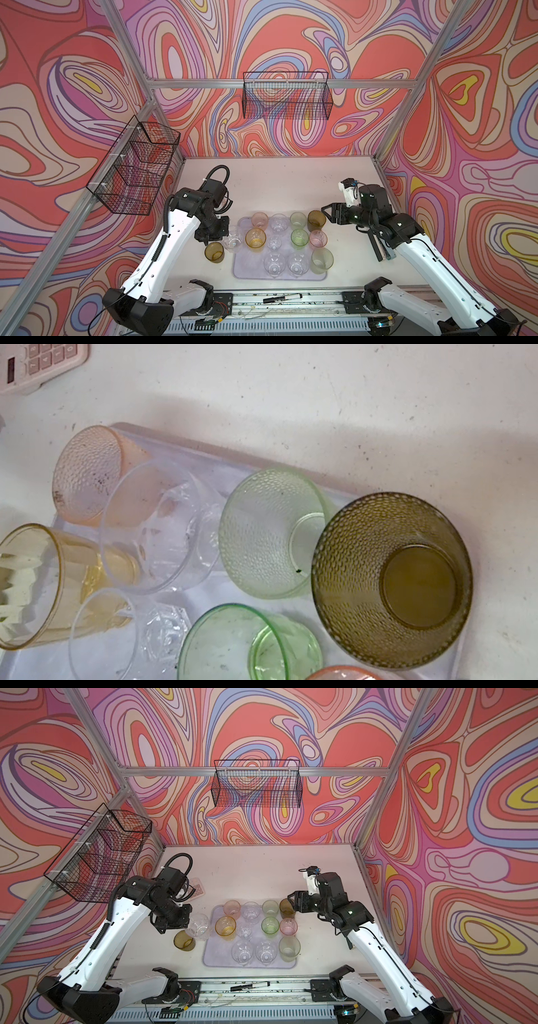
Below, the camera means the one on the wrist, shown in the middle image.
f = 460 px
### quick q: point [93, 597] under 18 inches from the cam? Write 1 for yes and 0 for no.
1

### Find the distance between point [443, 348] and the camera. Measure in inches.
Point [443, 348] sits about 12.8 inches away.

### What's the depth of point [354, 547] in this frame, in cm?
The camera is 26.6 centimetres from point [354, 547].

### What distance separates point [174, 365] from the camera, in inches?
It's roughly 17.5 inches from the lens.

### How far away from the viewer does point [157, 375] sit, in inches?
Roughly 17.8 inches.

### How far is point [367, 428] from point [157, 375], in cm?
About 22.9 centimetres apart.

